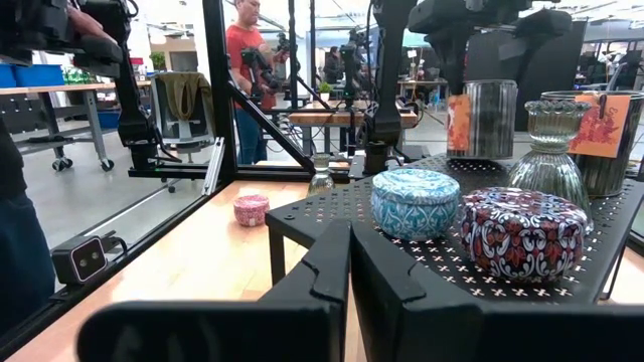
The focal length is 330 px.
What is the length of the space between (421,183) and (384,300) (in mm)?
168

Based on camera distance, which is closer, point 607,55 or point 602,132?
point 602,132

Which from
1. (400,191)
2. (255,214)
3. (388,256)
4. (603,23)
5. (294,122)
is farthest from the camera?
(603,23)

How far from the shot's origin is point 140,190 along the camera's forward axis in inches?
117.46

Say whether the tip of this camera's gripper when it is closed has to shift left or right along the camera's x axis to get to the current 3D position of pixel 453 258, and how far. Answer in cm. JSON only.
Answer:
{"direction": "right", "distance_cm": 7.1}

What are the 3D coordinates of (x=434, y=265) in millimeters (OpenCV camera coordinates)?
(67, 50, 190)

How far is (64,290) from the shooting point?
388 mm

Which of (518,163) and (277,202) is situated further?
(277,202)

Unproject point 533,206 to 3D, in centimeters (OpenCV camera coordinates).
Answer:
(11.6, 1.4, 17.6)

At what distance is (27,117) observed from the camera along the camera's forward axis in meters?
2.90

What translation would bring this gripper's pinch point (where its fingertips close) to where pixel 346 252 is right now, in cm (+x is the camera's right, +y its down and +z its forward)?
(-0.4, -0.1, -3.0)

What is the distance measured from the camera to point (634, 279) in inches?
15.31

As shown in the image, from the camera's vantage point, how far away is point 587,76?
350.9 cm

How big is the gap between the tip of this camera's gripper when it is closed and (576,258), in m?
0.14

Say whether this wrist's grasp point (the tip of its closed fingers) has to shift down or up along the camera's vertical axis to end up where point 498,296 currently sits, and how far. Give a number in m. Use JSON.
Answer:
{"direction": "down", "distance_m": 0.040}

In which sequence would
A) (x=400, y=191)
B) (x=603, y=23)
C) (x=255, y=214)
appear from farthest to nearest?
(x=603, y=23), (x=255, y=214), (x=400, y=191)

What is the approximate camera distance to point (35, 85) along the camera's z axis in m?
2.48

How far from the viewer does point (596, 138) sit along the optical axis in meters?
0.28

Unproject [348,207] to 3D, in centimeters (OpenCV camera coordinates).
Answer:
(2.3, 2.3, 27.7)

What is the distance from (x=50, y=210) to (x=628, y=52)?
5.60 meters

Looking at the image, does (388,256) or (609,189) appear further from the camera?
(609,189)

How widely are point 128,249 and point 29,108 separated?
3.48 metres

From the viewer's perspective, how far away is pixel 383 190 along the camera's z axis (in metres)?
0.22

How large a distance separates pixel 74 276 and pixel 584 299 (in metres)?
0.48

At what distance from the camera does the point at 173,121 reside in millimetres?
2321

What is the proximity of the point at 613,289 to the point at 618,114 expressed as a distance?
234mm

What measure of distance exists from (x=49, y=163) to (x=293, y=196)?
4577 mm
